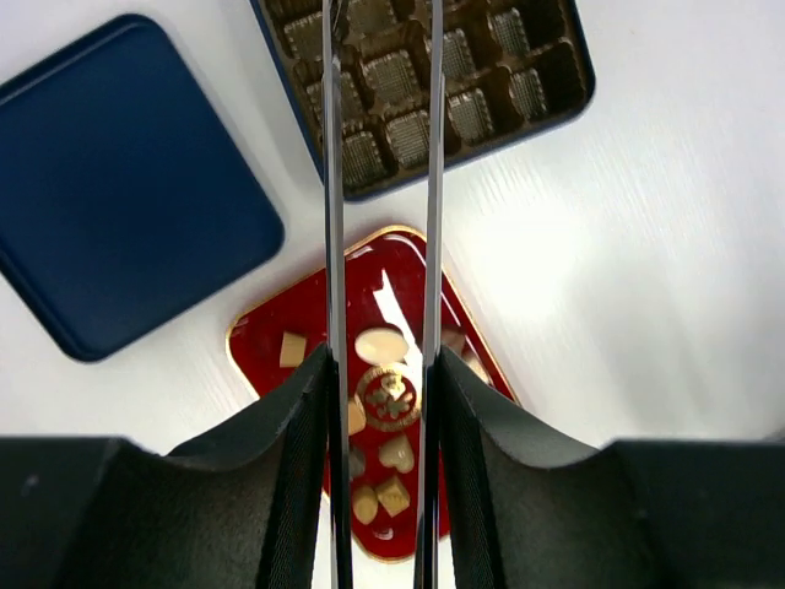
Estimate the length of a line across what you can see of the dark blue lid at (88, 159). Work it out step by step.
Physical size ≈ 18.8 cm
Endpoints: (32, 67), (181, 311)
Apparent size = √((181 - 32)² + (311 - 67)²) = 286 px
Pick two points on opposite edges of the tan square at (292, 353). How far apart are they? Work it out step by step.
Physical size ≈ 2.6 cm
Endpoints: (290, 367), (295, 334)
Apparent size = √((295 - 290)² + (367 - 334)²) = 33 px
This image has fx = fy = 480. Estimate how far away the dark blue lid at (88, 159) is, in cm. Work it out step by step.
Distance from the camera = focal length · physical size / apparent size = 480 · 18.8 / 286 = 31.6 cm
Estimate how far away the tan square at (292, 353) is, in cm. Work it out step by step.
Distance from the camera = focal length · physical size / apparent size = 480 · 2.6 / 33 = 37.8 cm
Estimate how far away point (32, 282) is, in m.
0.343
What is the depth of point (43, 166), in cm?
33.1
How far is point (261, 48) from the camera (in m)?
0.331
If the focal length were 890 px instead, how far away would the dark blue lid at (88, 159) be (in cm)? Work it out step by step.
Distance from the camera = focal length · physical size / apparent size = 890 · 18.8 / 286 = 58.5 cm
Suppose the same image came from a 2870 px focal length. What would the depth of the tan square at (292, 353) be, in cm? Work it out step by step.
Distance from the camera = focal length · physical size / apparent size = 2870 · 2.6 / 33 = 226.1 cm
